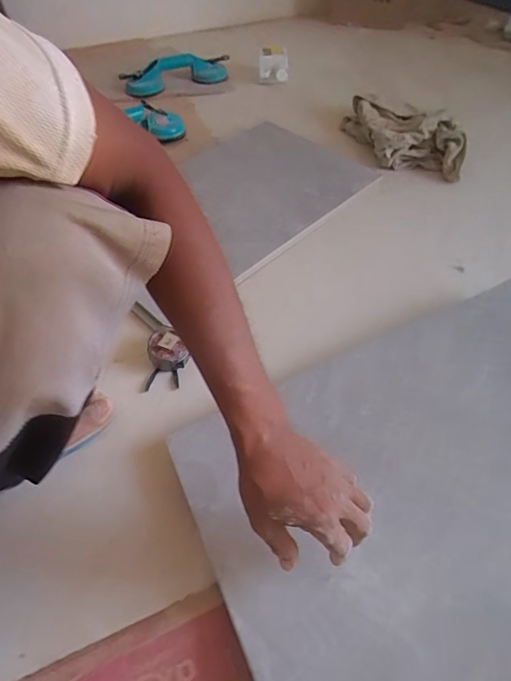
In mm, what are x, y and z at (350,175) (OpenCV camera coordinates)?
(210, -366, 936)

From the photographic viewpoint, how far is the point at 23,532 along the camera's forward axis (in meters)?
0.52

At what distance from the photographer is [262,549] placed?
45.2cm

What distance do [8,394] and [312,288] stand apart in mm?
633

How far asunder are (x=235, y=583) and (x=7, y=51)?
18.23 inches

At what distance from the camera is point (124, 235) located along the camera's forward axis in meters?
0.26

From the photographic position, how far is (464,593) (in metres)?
0.42

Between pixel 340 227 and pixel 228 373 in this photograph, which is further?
pixel 340 227

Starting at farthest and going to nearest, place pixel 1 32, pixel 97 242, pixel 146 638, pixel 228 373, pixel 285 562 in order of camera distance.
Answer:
pixel 146 638, pixel 285 562, pixel 228 373, pixel 97 242, pixel 1 32

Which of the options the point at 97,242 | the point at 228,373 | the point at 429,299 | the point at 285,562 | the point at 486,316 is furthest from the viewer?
the point at 429,299

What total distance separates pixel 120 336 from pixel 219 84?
100.9cm

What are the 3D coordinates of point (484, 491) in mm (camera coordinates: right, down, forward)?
(263, 173, 484)

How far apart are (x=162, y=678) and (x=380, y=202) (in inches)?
34.25

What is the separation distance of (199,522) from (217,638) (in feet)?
0.37

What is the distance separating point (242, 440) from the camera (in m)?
0.35

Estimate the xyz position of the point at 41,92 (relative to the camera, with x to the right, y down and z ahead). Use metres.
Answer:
(-0.107, -0.125, 0.212)

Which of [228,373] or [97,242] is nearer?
[97,242]

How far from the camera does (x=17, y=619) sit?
46.5 cm

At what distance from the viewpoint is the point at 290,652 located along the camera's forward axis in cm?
39.9

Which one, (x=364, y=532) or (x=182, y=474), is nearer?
(x=364, y=532)

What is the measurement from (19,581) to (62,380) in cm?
36.7

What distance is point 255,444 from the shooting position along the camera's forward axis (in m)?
0.35

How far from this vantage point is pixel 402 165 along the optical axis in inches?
38.47
